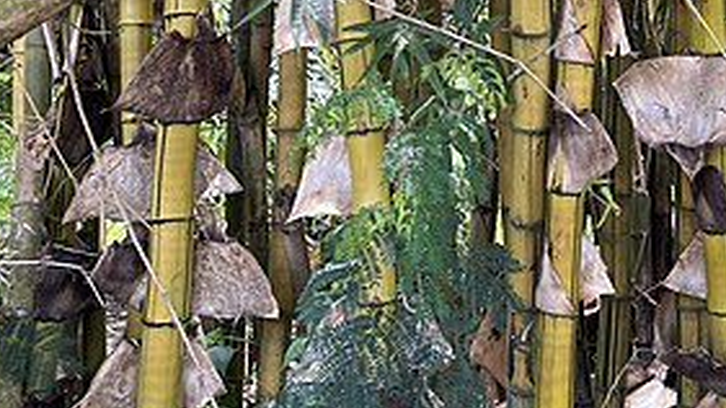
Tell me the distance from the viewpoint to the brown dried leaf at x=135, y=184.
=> About 13.1 feet from the camera.
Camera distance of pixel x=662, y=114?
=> Its depth is about 12.3 feet.
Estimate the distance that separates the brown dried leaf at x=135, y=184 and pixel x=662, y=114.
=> That's roughly 3.3 feet.
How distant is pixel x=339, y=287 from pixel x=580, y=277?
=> About 1.5 feet, straight-line.
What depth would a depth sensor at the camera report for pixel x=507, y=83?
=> Roughly 12.4 feet from the viewpoint.
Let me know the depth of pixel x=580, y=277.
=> About 12.5 feet from the camera.
